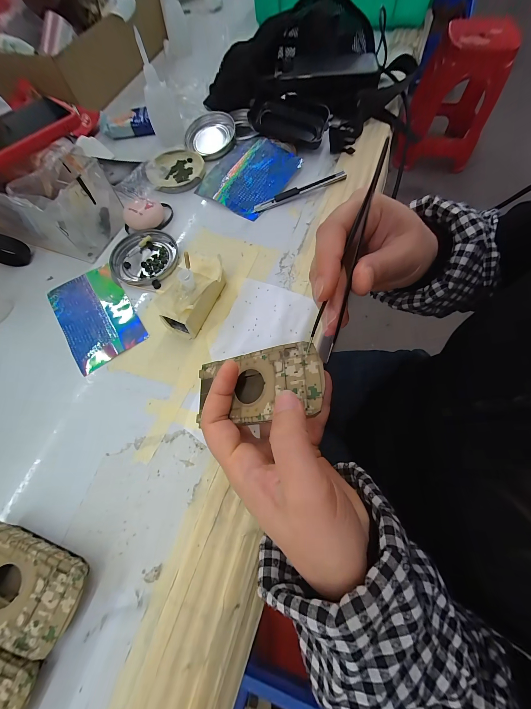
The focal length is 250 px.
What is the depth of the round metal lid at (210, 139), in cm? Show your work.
Opposite edges: (184, 136), (235, 136)
Physical size ≈ 7.6 cm
Size in the image = 235 − 184 = 51 px
Depth = focal length × physical size ÷ size in the image = 250 × 7.6 ÷ 51 = 37.3 cm
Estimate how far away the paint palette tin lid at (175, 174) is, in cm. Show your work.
Opposite edges: (146, 171), (204, 171)
Physical size ≈ 8.5 cm
Size in the image = 204 − 146 = 58 px
Depth = focal length × physical size ÷ size in the image = 250 × 8.5 ÷ 58 = 36.6 cm
